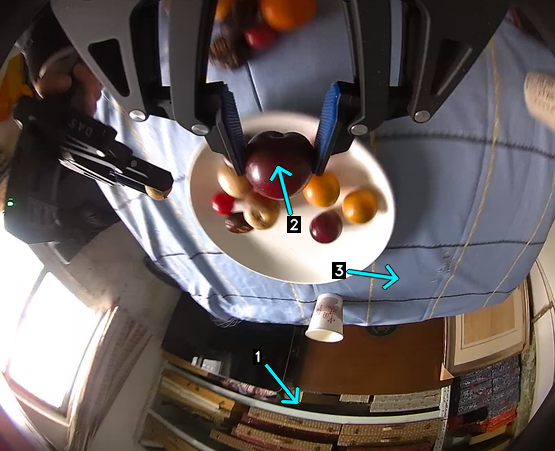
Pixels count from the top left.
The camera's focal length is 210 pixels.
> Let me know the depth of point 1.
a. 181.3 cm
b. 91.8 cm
b
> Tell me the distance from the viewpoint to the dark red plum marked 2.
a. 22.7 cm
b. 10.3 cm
b
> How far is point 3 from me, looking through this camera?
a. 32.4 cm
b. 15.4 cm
a
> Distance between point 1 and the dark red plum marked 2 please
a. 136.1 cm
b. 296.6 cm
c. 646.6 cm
a
